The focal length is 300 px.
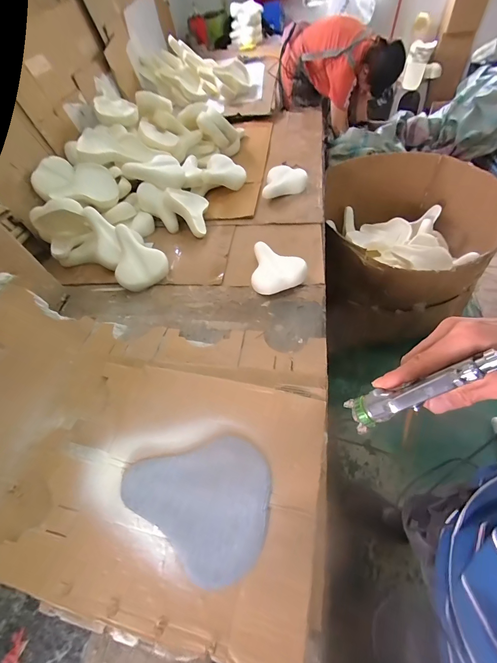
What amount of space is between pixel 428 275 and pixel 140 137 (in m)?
1.498

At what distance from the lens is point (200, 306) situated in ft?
3.338

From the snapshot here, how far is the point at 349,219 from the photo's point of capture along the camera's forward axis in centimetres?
193.6

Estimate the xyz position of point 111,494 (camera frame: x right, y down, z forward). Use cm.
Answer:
(-29.6, 35.2, 64.4)

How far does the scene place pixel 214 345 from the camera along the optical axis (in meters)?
0.876

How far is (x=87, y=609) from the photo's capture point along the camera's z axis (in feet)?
1.745

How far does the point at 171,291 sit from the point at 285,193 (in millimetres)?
755

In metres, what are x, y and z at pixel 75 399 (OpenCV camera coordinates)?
(-0.477, 0.187, 0.819)

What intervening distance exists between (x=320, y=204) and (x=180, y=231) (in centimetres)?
64.0

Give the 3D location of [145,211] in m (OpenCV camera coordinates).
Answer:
(-0.472, -0.551, 1.366)

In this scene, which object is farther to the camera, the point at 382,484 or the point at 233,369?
the point at 382,484

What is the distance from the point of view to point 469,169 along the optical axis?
1584mm

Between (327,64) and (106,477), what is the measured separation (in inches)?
98.27

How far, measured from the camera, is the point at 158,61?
84.82 inches

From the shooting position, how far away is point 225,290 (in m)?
1.076

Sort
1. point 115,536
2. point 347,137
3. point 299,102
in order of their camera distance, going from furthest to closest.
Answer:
point 299,102 > point 347,137 > point 115,536

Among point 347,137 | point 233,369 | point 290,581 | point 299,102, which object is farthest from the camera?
point 299,102

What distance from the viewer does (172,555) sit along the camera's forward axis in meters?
0.573

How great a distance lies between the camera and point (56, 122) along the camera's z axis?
1407mm

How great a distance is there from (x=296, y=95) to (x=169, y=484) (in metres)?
2.544

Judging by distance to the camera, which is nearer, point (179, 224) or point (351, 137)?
point (179, 224)

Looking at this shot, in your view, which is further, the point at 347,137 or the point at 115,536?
the point at 347,137

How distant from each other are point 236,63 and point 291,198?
1512 mm
